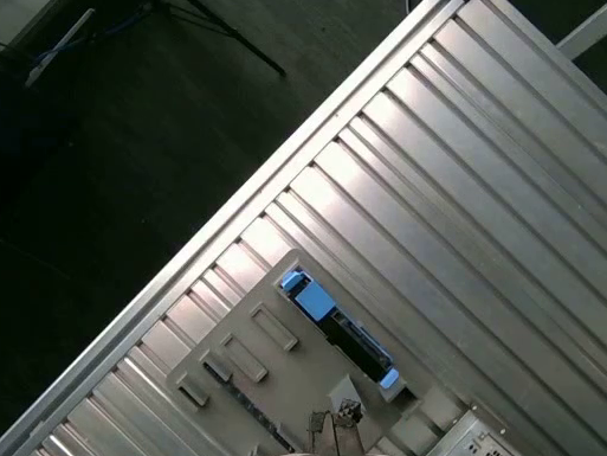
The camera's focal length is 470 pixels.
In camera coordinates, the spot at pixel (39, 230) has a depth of 136 centimeters.
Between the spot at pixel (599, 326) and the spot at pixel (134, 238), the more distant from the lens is the spot at pixel (134, 238).
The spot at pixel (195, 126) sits 138 centimeters from the camera.
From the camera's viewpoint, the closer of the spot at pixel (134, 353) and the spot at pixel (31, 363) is the spot at pixel (134, 353).
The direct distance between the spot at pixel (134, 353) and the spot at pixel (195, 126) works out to 97 centimeters.
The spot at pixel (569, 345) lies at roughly 52 centimeters from the camera.
